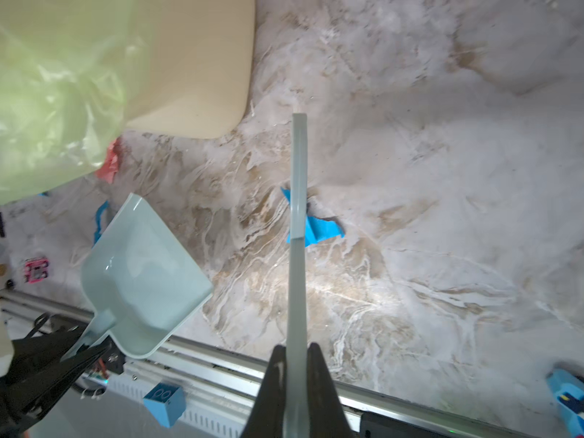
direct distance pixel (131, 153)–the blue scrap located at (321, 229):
30.9 cm
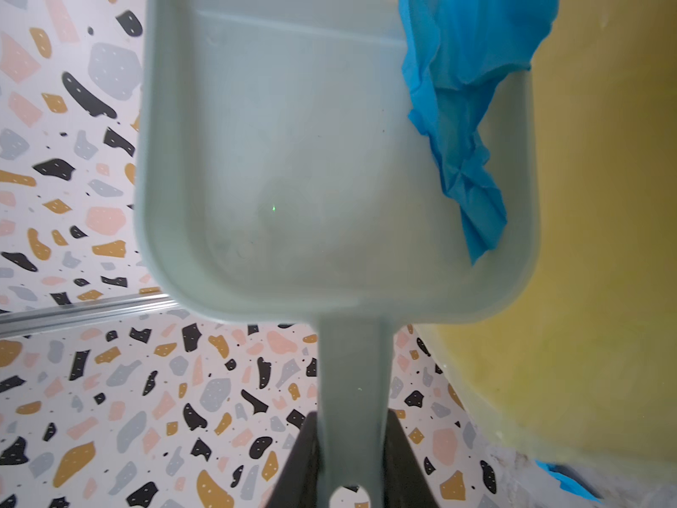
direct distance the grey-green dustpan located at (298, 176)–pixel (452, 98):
6.2 cm
